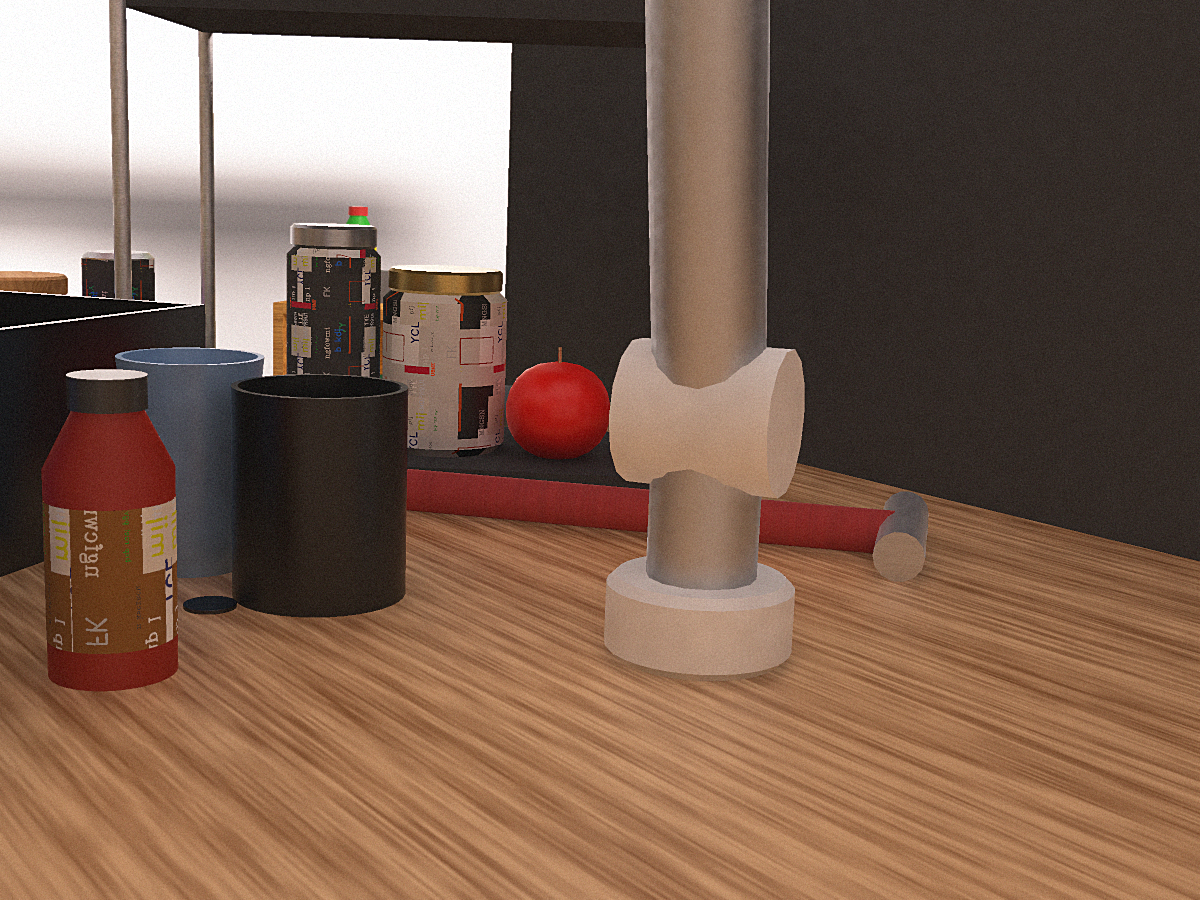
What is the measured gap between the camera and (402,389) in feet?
2.249

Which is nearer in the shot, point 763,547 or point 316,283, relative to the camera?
point 763,547

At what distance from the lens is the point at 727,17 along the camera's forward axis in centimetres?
54.0

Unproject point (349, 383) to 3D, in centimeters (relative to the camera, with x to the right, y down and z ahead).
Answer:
(-12.4, -3.3, 72.4)

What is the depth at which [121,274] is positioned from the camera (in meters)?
0.913

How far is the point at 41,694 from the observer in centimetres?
55.6

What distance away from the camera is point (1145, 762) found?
1.742 feet

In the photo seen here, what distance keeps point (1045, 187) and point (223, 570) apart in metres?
0.538

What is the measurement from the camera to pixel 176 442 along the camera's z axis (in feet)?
2.303

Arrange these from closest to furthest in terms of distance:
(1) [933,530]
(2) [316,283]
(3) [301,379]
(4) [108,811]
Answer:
(4) [108,811]
(3) [301,379]
(1) [933,530]
(2) [316,283]

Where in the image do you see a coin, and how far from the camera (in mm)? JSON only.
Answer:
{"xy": [210, 605], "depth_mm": 671}

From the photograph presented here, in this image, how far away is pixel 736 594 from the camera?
1.974 ft

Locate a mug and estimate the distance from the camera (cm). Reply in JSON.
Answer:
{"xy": [318, 494], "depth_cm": 65.5}

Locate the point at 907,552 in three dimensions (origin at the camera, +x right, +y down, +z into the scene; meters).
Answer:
(0.160, 0.053, 0.761)

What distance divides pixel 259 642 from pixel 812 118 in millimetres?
606

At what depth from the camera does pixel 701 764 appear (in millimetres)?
513

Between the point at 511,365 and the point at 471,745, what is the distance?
88.0cm

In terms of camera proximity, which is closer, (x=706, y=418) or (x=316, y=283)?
(x=706, y=418)

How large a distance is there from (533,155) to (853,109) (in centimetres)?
39.2
